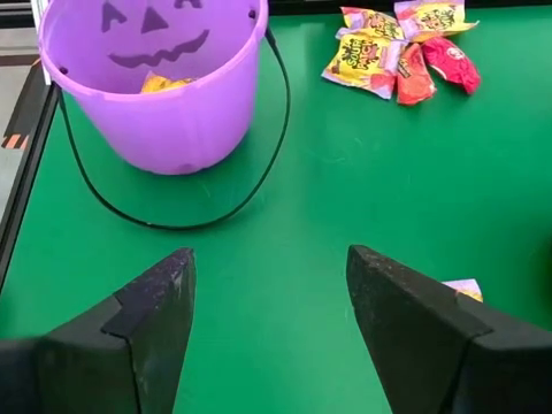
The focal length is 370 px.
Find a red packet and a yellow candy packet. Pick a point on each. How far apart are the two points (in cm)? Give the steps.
Red packet: pixel (447, 59), depth ≈ 39.9 cm
Yellow candy packet: pixel (430, 17), depth ≈ 43.6 cm
Difference across the image ≈ 6.4 cm
Depth difference = 43.6 - 39.9 = 3.7 cm
Total distance = √(difference across the image² + depth difference²) = √(6.4² + 3.7²) = 7.4 cm
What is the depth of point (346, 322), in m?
0.296
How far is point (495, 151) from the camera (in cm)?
36.2
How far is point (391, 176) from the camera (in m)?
0.356
